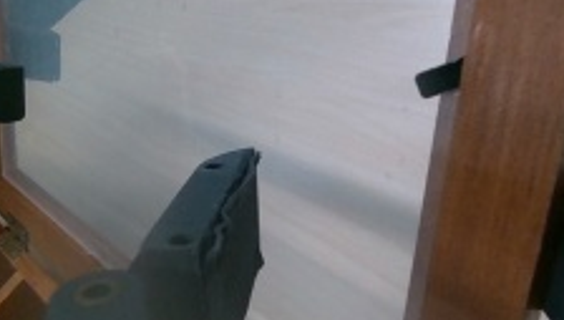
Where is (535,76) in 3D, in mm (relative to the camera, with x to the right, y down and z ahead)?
(34, -11, 70)

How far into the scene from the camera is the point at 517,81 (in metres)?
0.07

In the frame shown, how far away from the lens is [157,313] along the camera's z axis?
7.1cm

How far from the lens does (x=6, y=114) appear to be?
0.23m

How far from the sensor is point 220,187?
8.6 cm

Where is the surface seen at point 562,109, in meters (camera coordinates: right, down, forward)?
(0.037, -0.007, 0.068)

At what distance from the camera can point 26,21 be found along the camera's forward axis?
0.796ft

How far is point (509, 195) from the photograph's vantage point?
7.3 cm

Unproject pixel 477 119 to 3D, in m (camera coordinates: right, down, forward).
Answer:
(0.028, -0.006, 0.076)

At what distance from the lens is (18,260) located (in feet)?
0.79

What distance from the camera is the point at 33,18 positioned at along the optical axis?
0.779ft

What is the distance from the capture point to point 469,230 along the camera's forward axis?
7.7 cm
